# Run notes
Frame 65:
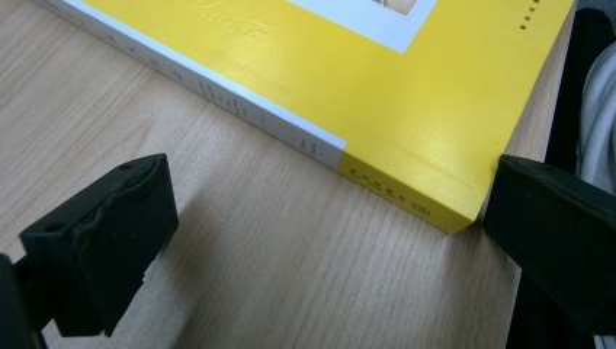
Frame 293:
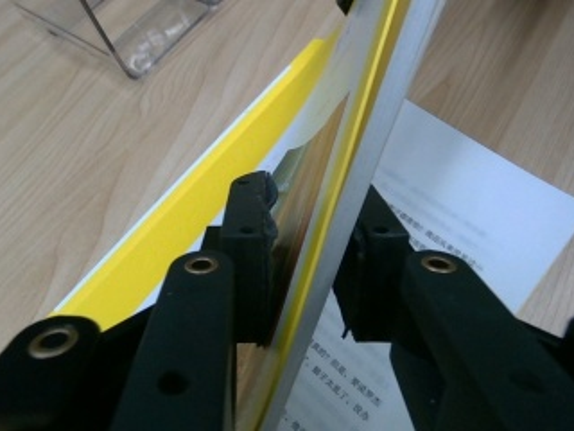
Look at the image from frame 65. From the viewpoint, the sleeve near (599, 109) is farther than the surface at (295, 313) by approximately 8.0 centimetres.
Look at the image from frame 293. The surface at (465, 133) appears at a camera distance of 20.0 centimetres.
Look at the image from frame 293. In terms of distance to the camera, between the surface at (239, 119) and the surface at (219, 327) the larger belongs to the surface at (239, 119).
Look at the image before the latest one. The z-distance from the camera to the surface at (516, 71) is 9.0 centimetres.
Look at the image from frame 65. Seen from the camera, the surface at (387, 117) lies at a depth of 8.5 centimetres.
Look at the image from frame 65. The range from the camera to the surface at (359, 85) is 8.8 centimetres.
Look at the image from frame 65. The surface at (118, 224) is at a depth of 6.1 centimetres.
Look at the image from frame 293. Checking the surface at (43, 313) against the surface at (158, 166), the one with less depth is the surface at (43, 313).
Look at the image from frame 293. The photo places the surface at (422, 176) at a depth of 19.2 centimetres.
